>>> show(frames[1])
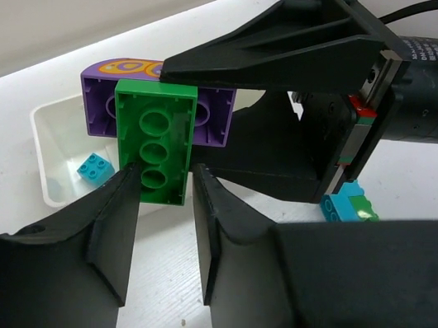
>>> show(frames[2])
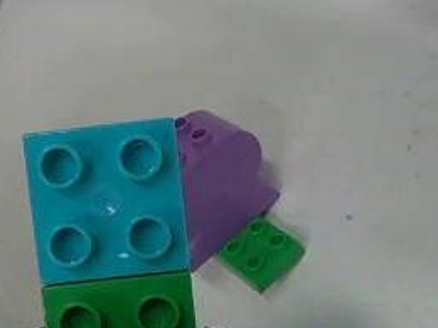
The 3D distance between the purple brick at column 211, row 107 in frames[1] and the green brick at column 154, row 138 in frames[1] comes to 1.2 in.
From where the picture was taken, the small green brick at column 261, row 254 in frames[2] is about 13.1 in away.
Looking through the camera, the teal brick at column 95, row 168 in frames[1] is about 15.5 in away.
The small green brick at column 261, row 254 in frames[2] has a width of 1.2 in.
